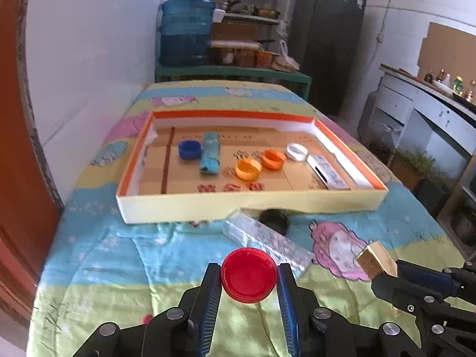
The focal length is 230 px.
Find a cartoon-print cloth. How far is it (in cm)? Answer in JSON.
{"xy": [107, 270], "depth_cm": 15.9}
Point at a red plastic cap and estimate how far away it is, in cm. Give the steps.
Pixel: (249, 271)
Edges: (249, 248), (249, 303)
Apparent size = 303 - 248 = 55 px
True size ≈ 3.0 cm
Distance = focal length · true size / apparent size = 230 · 3.0 / 55 = 12.5 cm
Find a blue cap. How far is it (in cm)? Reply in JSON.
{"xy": [190, 149], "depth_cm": 28.4}
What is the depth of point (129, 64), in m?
0.432
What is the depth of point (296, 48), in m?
1.782
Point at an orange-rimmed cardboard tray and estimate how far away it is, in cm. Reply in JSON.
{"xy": [161, 188], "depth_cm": 24.2}
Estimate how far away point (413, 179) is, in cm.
113.4
